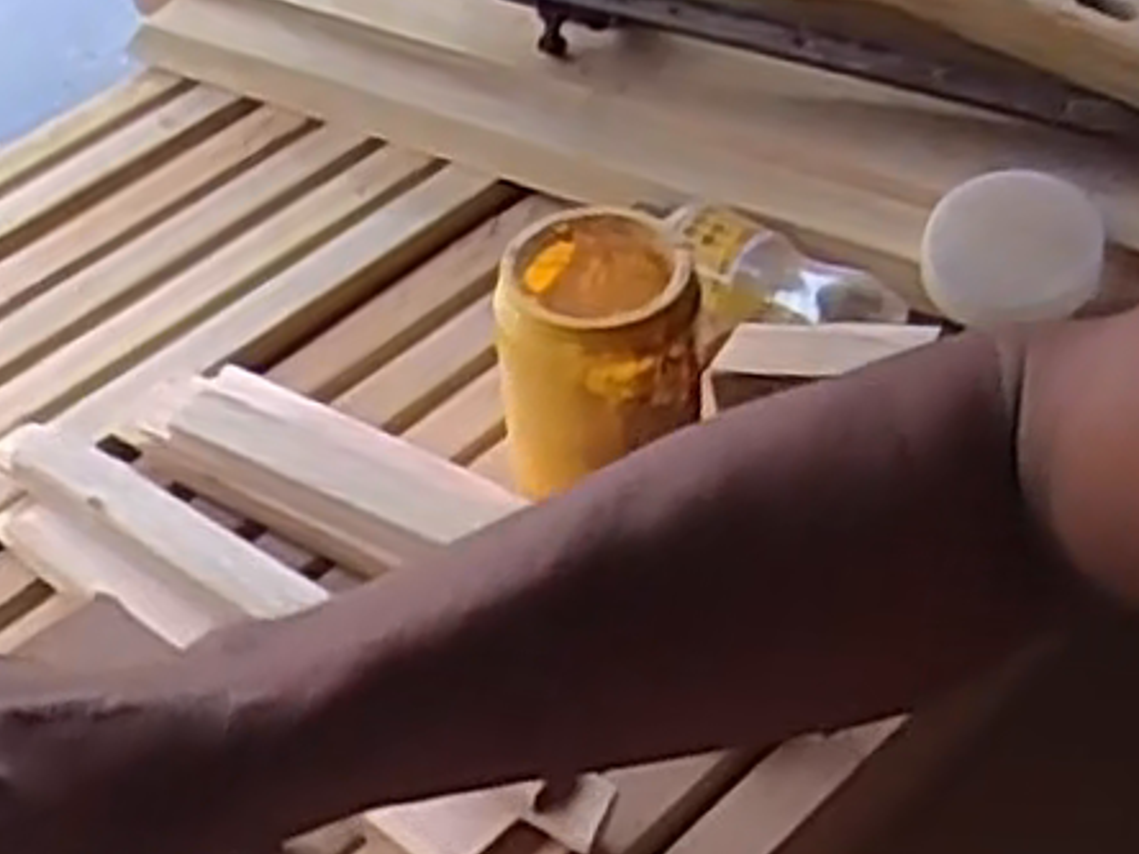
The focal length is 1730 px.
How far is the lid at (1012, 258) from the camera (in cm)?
90.1
